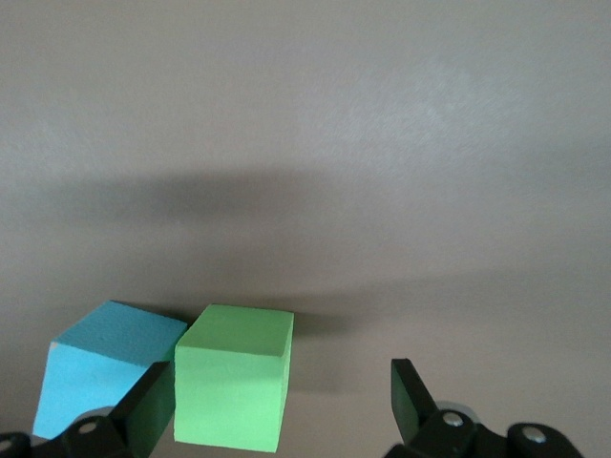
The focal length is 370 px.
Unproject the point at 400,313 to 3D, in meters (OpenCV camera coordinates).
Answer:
(0.064, 0.057, 0.254)

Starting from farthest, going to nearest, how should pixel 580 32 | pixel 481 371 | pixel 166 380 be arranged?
pixel 481 371 → pixel 580 32 → pixel 166 380

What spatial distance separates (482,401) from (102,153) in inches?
12.36

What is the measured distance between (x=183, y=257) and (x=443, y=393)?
20.8cm

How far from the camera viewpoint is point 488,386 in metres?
0.264

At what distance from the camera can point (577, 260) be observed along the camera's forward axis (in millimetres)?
245

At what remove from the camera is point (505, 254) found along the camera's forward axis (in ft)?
0.803

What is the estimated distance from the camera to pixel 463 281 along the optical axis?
0.249 m

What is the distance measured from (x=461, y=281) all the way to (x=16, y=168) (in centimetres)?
30.4

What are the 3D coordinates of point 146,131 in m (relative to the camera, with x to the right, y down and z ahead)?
(-0.103, -0.063, 0.234)

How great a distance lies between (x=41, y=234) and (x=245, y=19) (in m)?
0.195

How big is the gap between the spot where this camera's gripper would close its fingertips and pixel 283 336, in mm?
58

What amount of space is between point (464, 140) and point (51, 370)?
0.910 ft

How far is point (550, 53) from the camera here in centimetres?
22.1

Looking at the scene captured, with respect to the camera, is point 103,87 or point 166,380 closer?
point 166,380

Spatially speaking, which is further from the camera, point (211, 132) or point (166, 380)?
point (211, 132)

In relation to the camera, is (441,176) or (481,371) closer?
(441,176)

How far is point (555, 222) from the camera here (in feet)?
0.788

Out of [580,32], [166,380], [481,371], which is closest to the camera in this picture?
[166,380]

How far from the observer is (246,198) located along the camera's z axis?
241 mm

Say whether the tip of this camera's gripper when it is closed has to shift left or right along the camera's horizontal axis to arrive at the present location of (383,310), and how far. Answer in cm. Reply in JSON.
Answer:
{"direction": "right", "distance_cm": 6.3}

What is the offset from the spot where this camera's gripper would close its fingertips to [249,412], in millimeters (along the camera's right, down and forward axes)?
(-21, 40, 37)

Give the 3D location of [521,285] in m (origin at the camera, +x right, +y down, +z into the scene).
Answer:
(0.145, 0.038, 0.249)

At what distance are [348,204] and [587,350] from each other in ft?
0.652

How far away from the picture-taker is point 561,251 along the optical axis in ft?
0.800

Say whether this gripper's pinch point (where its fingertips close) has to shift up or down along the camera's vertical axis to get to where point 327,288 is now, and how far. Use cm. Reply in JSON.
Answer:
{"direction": "up", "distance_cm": 2.0}

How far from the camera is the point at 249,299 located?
25.4cm
